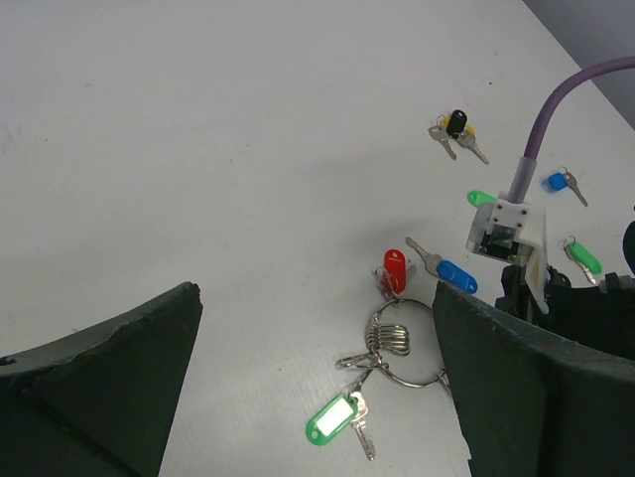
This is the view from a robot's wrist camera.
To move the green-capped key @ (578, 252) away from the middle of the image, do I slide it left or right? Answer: Right
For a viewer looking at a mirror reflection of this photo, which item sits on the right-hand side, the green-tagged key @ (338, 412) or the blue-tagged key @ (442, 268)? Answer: The green-tagged key
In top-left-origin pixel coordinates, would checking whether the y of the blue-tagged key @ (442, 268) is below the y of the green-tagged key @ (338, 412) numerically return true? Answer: Yes
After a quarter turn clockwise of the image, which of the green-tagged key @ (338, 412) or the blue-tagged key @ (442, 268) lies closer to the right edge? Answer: The blue-tagged key
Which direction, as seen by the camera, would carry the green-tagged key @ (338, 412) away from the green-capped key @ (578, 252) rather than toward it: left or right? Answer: Left
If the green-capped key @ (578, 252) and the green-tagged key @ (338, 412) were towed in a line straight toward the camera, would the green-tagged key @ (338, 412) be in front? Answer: Yes
